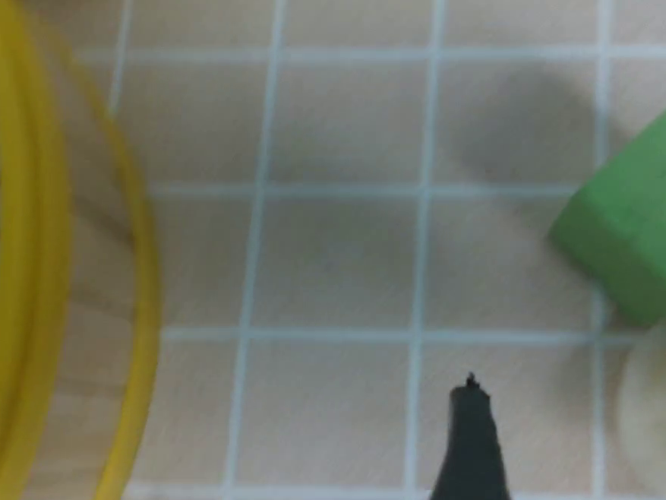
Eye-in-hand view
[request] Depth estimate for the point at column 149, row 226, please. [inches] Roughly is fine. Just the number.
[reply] 8
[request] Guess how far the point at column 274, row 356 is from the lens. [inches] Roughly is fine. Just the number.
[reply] 8
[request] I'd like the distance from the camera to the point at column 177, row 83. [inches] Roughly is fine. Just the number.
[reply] 9
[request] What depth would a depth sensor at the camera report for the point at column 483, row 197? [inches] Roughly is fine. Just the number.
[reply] 8
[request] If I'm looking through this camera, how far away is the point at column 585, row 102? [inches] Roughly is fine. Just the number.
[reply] 8
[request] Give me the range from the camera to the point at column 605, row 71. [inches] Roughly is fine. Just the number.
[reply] 8
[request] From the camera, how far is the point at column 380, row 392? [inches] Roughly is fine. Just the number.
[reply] 7
